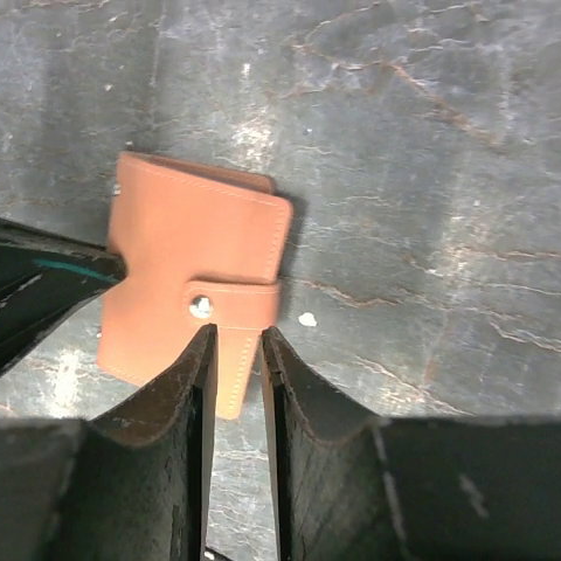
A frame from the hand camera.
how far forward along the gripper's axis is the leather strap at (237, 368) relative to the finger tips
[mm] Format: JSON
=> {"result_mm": 17}
